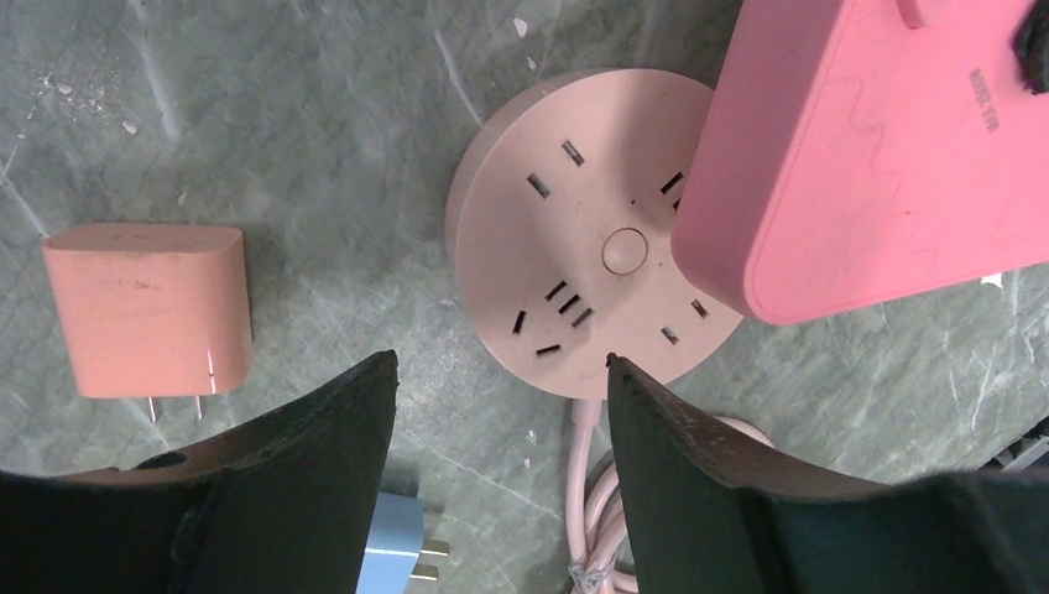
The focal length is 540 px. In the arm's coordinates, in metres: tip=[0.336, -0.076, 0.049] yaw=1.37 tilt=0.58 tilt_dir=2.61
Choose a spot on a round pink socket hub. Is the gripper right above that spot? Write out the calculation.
Round pink socket hub: pixel (573, 167)
Spot straight below the gripper: (495, 346)
Error right in the picture ≈ 0.021 m
Error up in the picture ≈ 0.052 m
Picture right, in the arm's axes = (cos(yaw), sin(yaw)) = (cos(1.37), sin(1.37)) = (0.199, 0.980)
Picture up, in the arm's axes = (-sin(yaw), cos(yaw)) = (-0.980, 0.199)
Move = error right * picture right + error up * picture up = 0.021 * (0.199, 0.980) + 0.052 * (-0.980, 0.199) = (-0.047, 0.031) m
Goal = tip + move = (0.336, -0.076) + (-0.047, 0.031) = (0.289, -0.045) m
Length of the move = sqrt((-0.047)^2 + 0.031^2) = 0.056 m
Lined up (within 0.02 m)? 0.056 >= 0.02, so no
